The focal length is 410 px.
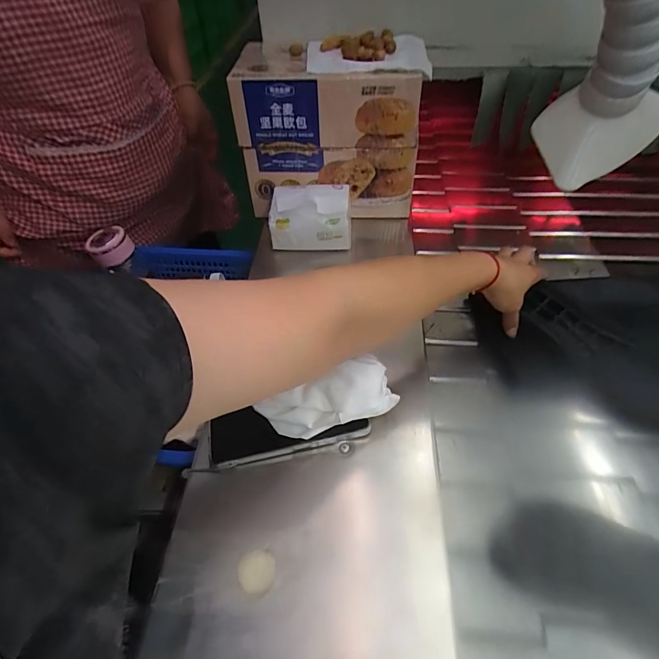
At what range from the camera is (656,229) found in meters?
0.753

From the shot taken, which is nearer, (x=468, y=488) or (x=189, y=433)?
(x=468, y=488)

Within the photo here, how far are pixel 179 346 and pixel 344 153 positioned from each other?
1.633 feet

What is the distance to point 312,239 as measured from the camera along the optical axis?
626mm

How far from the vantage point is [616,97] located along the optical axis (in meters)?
0.543

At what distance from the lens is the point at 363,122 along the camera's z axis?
1.954 ft

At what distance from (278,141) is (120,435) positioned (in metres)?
0.534

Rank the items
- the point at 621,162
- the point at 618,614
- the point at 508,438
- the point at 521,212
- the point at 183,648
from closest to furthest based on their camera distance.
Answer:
1. the point at 183,648
2. the point at 618,614
3. the point at 508,438
4. the point at 621,162
5. the point at 521,212

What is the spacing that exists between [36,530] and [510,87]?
88.2cm

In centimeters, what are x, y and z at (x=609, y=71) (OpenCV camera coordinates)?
(34.9, -32.2, 51.5)

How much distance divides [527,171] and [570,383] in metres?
0.554

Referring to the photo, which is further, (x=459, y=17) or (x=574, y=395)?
(x=459, y=17)

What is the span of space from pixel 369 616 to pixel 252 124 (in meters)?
0.610

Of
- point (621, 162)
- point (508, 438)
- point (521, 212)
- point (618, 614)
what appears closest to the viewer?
point (618, 614)

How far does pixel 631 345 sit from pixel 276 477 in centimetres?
46.6

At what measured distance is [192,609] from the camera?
34.2cm

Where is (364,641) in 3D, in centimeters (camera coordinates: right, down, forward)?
(2.8, 24.6, 32.6)

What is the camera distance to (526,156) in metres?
0.849

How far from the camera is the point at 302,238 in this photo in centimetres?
62.6

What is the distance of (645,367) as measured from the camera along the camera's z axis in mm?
505

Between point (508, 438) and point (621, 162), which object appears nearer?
point (508, 438)

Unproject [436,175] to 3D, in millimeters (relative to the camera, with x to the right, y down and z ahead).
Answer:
(236, -341, 913)

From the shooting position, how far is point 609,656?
1.131 ft
